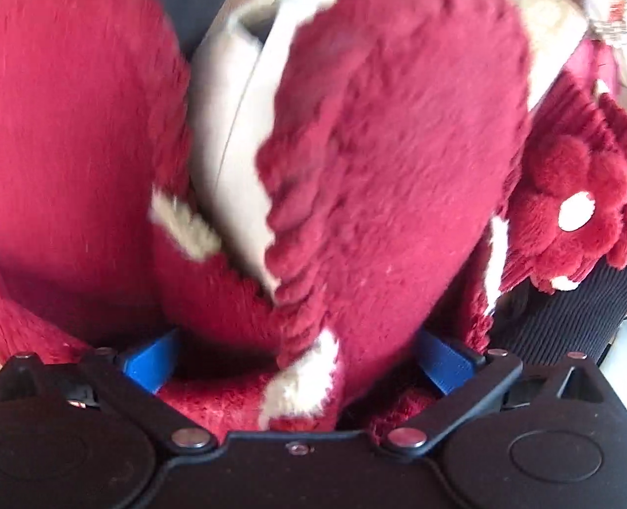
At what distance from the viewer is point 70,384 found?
0.070 m

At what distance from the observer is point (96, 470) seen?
4.3 centimetres

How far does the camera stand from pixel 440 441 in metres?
0.057

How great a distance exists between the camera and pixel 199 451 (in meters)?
0.051

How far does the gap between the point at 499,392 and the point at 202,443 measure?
64mm

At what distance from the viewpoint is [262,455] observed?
0.053 meters

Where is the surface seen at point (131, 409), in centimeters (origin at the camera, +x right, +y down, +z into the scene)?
(-3.5, 3.0, 6.1)

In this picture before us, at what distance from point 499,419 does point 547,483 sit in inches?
0.77

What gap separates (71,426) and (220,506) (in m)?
0.032

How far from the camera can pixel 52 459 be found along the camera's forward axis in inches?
1.65

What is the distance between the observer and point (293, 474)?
50 millimetres

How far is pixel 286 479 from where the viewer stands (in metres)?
0.049

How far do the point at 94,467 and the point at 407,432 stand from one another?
5.3 cm

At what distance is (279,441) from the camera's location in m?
0.057

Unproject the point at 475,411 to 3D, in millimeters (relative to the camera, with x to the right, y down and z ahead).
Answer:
(33, 32, 65)

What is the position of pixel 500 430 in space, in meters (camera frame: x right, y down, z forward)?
(0.034, 0.033, 0.056)

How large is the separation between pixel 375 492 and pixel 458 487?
0.013 metres
